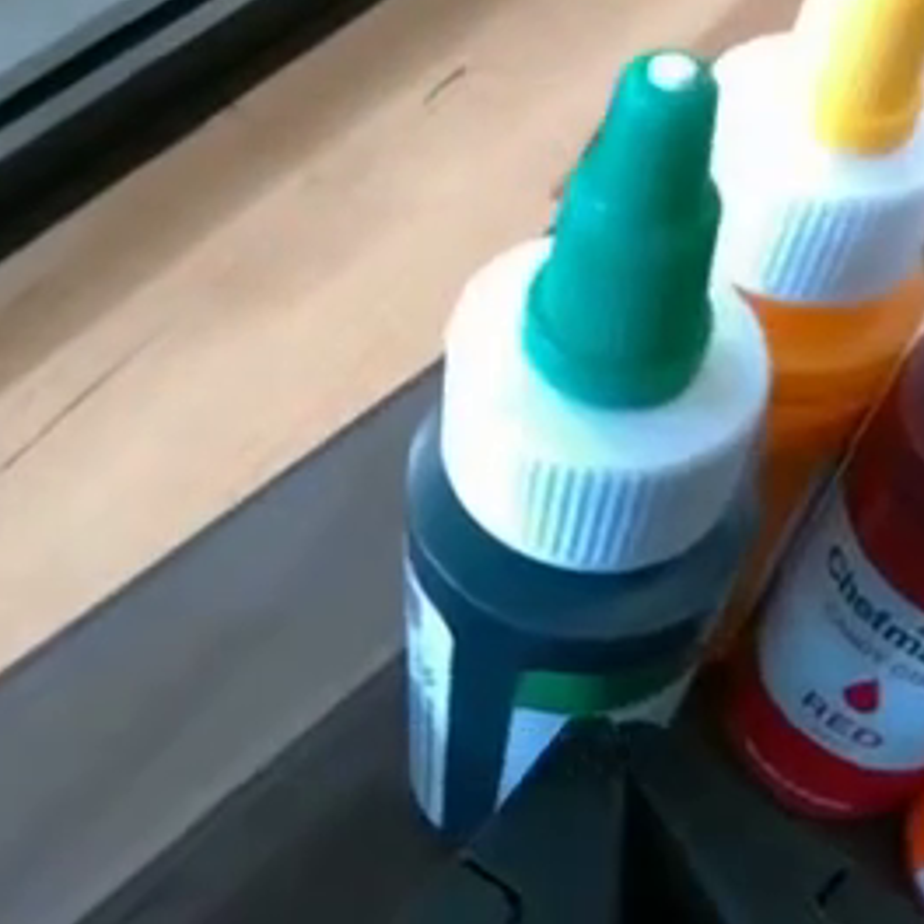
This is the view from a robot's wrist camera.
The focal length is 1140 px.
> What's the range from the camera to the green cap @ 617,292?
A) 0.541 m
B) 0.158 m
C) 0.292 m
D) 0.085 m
D) 0.085 m
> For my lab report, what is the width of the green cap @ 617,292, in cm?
1.2 cm
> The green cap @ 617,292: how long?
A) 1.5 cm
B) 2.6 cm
B) 2.6 cm
